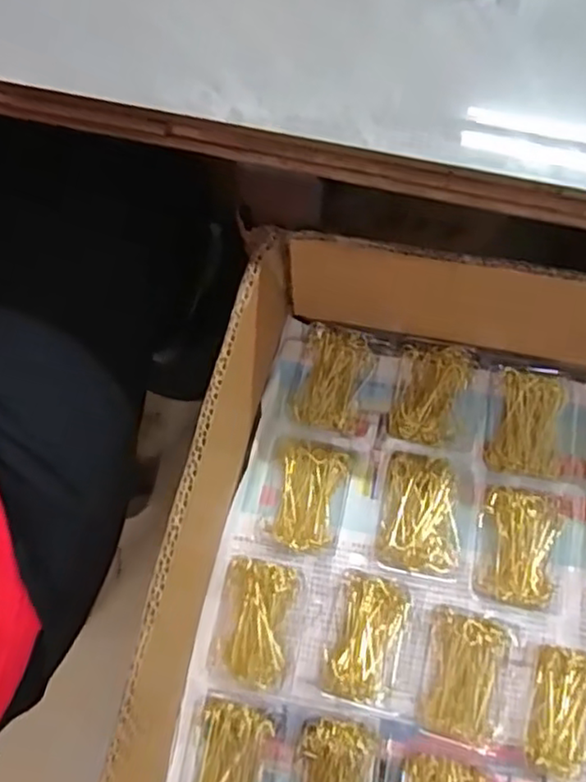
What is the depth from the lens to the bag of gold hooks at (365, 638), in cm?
41.8
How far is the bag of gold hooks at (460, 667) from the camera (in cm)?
41.2
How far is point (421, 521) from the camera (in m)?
0.434
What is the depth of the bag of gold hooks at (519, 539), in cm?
43.5
